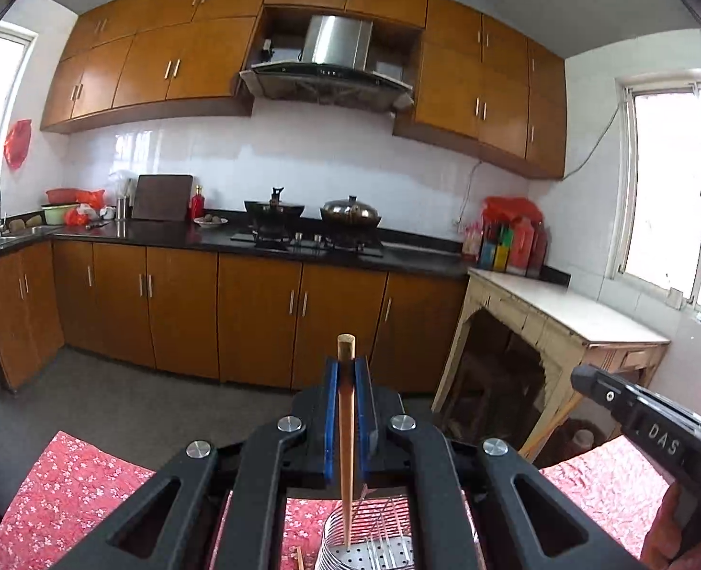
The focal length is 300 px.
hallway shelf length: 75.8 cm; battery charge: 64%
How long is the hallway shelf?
75.8 cm

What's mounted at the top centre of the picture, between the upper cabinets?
It's a metal range hood.

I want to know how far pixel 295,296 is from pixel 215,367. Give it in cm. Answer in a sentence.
distance from pixel 295,296 to pixel 215,367 is roughly 56 centimeters

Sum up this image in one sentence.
A gripper holds a wooden stick upright over a wire basket on a pink floral cloth, with a kitchen of brown cabinets behind it.

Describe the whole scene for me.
It's a kitchen with brown wooden cabinets, a dark countertop and white tiled walls, with bright windows on both sides. Two pots sit on the cooktop, and a pale worn table stands on the right with bottles behind it. In front, a black gripper holds a wooden stick above a wire basket on a pink floral cloth.

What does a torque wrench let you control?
It lets you control how tightly a bolt or nut is turned by setting the torque applied.

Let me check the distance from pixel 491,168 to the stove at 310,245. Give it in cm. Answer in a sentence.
Going straight from pixel 491,168 to the stove at 310,245 covers 138 centimeters.

